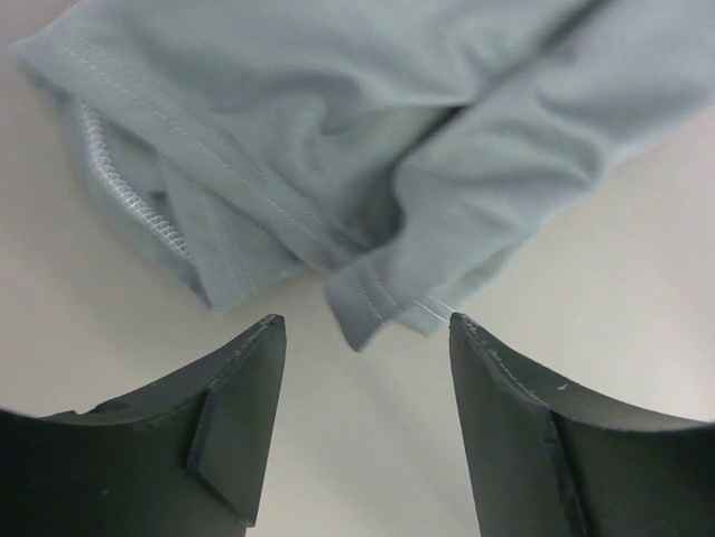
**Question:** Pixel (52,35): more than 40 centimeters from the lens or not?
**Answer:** No

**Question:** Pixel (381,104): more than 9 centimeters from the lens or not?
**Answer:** Yes

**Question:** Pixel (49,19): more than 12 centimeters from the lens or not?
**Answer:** Yes

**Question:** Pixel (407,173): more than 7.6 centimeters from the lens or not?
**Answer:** Yes

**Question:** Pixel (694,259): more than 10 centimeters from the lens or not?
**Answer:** Yes

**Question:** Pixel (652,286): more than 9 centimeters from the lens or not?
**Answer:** Yes

